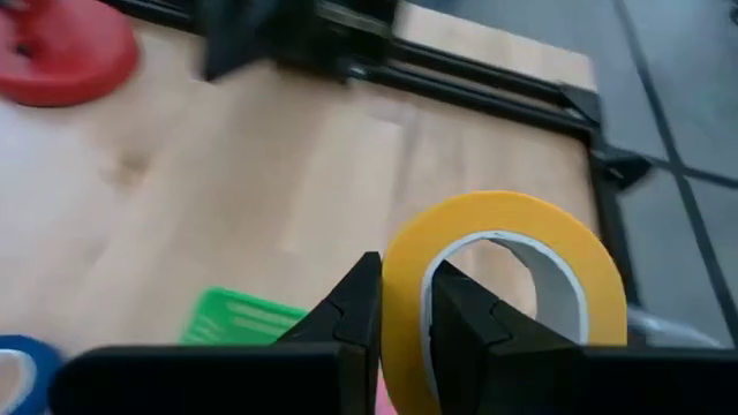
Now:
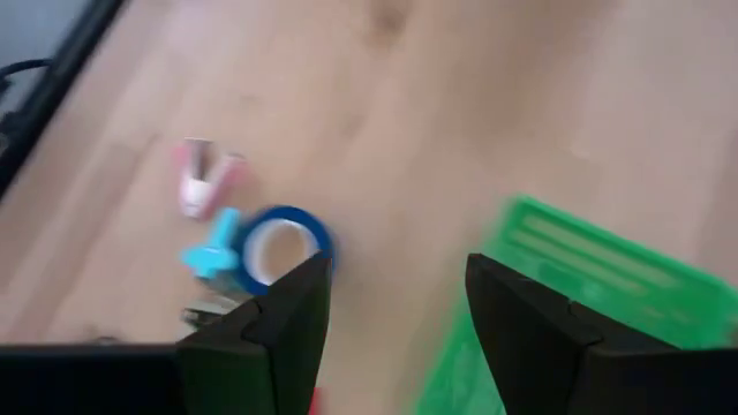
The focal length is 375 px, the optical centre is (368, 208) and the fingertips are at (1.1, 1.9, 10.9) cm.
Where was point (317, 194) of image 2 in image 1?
[52, 315]
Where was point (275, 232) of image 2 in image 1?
out of view
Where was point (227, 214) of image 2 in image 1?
out of view
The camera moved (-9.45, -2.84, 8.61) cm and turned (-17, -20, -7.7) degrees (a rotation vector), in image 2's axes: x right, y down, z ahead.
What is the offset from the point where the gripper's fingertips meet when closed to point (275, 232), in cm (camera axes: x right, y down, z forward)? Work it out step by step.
In image 1: out of view, so can't triangulate
Depth ≈ 25.1 cm
Right of the camera = (x - centre x) · depth / focal length = (275 - 368) · 25.1 / 375 = -6.2 cm
Down from the camera = (y - centre y) · depth / focal length = (232 - 208) · 25.1 / 375 = 1.6 cm
From the fingertips = (right, down, depth) - fingertips = (-6.2, 1.6, 25.1) - (1.1, 1.9, 10.9) = (-7.3, -0.3, 14.2) cm
Between the fingers? no
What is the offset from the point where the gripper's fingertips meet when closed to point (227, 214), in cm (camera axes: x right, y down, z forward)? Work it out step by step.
In image 1: out of view, so can't triangulate
Depth ≈ 24.6 cm
Right of the camera = (x - centre x) · depth / focal length = (227 - 368) · 24.6 / 375 = -9.2 cm
Down from the camera = (y - centre y) · depth / focal length = (214 - 208) · 24.6 / 375 = 0.4 cm
From the fingertips = (right, down, depth) - fingertips = (-9.2, 0.4, 24.6) - (1.1, 1.9, 10.9) = (-10.3, -1.5, 13.7) cm
Between the fingers? no
